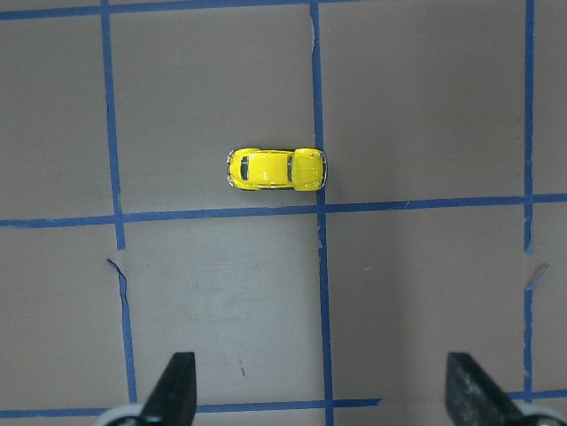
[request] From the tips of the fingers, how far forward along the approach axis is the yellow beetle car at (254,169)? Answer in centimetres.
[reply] around 29.1 cm
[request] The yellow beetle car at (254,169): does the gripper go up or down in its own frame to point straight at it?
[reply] up
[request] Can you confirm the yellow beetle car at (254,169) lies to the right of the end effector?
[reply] no
